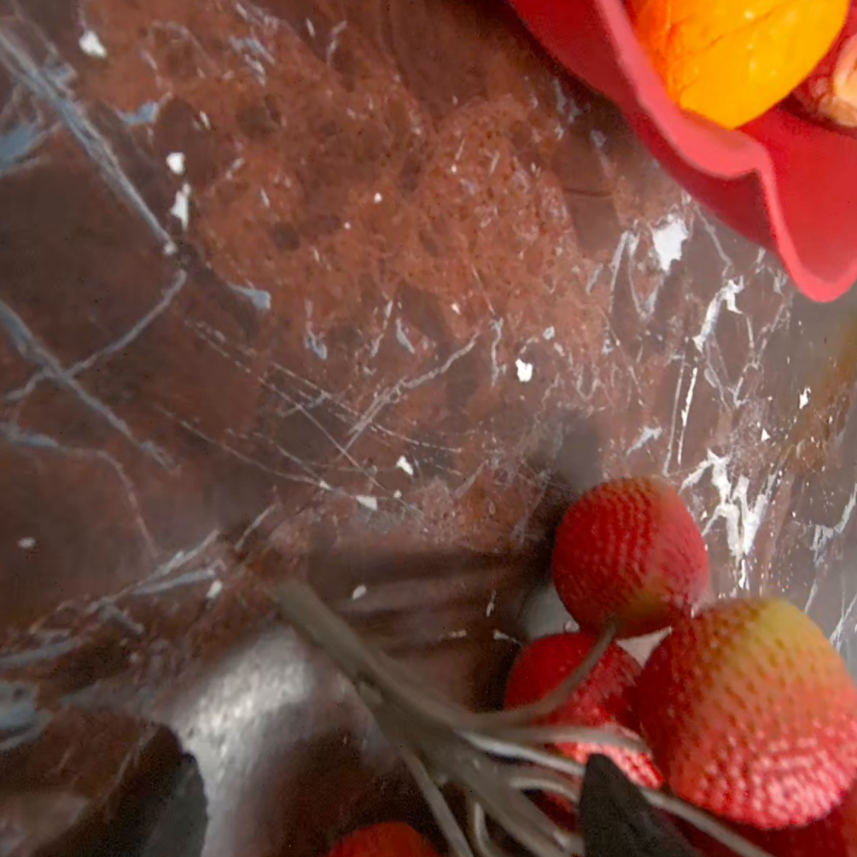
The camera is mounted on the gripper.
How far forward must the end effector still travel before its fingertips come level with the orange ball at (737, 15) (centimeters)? 7.9 cm from the fingertips.
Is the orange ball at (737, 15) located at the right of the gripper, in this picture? Yep.
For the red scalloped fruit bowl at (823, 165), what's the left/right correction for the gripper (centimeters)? Close to 11.1 cm right.
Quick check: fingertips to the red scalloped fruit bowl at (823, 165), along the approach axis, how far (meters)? Roughly 0.098 m.
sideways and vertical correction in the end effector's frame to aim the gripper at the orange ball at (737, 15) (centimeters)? You'd move 7.2 cm right and 11.1 cm up.
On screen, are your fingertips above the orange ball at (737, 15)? Nope.
